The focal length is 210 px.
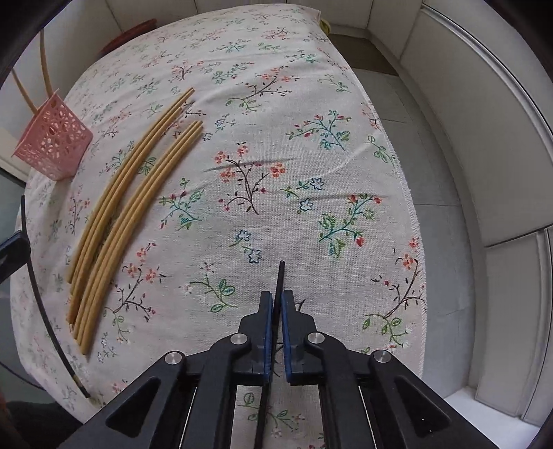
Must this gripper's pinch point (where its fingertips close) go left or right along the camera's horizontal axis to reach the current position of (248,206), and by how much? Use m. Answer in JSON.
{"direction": "left", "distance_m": 0.020}

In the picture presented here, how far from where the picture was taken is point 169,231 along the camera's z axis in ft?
0.455

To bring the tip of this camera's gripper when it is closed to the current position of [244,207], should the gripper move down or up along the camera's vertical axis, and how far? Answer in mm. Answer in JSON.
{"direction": "up", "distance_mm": 60}

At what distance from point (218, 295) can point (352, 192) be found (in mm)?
112

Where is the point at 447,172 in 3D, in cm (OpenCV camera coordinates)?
(53.2, -21.9, 48.1)

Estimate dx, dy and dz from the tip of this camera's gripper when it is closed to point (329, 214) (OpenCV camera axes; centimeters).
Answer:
(3.3, -5.5, 0.6)

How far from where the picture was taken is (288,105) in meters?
0.158

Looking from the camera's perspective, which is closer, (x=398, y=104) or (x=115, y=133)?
(x=115, y=133)

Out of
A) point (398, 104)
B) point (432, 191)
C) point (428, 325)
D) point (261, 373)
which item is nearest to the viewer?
point (261, 373)

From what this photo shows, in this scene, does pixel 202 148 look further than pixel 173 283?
Yes

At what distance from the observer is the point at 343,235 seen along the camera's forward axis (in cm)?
13.2

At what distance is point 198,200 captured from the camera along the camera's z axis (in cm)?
14.2

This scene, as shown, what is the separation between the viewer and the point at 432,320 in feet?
1.337

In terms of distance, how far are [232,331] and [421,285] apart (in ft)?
0.430

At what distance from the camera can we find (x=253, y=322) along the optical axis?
0.303 ft

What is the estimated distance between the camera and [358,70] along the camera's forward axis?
22.90 inches

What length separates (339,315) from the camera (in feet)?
0.397

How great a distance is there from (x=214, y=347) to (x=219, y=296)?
5.7 centimetres

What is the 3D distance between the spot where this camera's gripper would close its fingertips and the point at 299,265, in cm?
2.6

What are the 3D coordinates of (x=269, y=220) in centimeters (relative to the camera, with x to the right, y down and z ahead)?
(-0.5, -1.4, 13.7)

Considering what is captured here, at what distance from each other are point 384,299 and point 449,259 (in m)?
0.499

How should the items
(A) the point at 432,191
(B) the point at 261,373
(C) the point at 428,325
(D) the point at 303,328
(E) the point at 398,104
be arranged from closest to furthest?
(B) the point at 261,373 < (D) the point at 303,328 < (C) the point at 428,325 < (A) the point at 432,191 < (E) the point at 398,104

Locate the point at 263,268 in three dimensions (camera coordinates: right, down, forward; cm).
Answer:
(-0.8, 1.6, 13.0)

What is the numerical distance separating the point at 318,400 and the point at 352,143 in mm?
187

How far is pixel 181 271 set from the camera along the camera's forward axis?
132mm

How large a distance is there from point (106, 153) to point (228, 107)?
14.8cm

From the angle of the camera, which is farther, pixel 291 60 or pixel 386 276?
pixel 291 60
